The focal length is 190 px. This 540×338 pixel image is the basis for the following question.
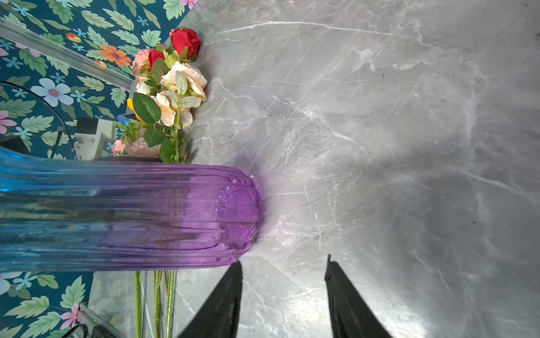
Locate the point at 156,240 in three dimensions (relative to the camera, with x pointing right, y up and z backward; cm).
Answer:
(-11.1, -6.3, -16.7)

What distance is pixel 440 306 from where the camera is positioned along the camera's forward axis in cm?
12.0

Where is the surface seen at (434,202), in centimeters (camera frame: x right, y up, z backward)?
(10.6, -2.5, -13.2)

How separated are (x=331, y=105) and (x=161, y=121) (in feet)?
1.002

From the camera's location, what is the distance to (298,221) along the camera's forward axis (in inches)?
7.53

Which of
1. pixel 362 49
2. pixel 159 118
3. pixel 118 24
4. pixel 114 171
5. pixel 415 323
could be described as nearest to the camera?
pixel 415 323

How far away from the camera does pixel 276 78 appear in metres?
0.252

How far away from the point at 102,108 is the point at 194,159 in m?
0.675

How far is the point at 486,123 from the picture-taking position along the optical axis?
124 millimetres

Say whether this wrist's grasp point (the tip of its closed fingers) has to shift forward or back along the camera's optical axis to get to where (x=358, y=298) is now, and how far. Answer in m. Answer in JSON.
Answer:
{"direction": "back", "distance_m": 0.025}

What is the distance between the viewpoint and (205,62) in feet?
1.274

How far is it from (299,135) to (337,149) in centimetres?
4.8

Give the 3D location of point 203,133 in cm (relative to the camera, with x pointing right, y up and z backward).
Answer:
(-14.0, 5.1, -33.7)

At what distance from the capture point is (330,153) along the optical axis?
7.28 inches

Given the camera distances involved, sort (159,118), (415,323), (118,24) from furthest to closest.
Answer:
1. (118,24)
2. (159,118)
3. (415,323)

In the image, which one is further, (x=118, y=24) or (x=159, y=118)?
(x=118, y=24)

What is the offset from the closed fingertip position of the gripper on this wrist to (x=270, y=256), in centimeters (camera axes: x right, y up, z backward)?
(-1.2, -4.3, -10.9)

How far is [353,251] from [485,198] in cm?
9.1

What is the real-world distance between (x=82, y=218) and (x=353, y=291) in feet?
0.670

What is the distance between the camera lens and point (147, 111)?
0.323 m

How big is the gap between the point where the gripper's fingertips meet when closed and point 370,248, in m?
0.090

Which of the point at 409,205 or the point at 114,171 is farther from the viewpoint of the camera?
the point at 114,171

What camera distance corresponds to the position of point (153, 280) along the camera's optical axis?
0.342 meters

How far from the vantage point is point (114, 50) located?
0.650 m

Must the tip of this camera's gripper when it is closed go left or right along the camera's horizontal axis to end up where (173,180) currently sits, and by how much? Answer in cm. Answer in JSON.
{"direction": "left", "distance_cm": 10.1}

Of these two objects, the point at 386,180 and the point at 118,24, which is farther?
the point at 118,24

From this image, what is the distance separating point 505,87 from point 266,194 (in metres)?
0.208
